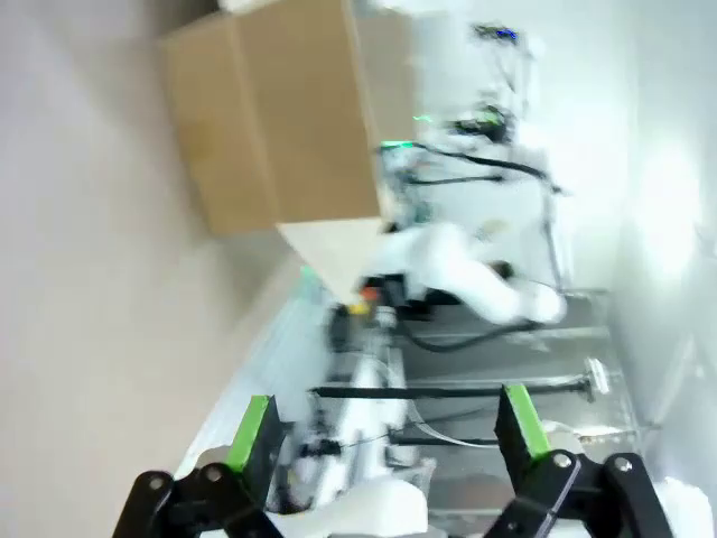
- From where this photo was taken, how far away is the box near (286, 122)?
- I'd estimate 37.6 cm.
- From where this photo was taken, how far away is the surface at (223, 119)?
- I'd estimate 39.0 cm.
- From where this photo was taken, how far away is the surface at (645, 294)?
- I'd estimate 261.5 cm.
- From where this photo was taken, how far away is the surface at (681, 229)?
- I'd estimate 206.8 cm.
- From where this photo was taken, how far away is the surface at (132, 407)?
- I'd estimate 34.2 cm.
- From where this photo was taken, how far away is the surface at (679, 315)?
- I'd estimate 210.9 cm.
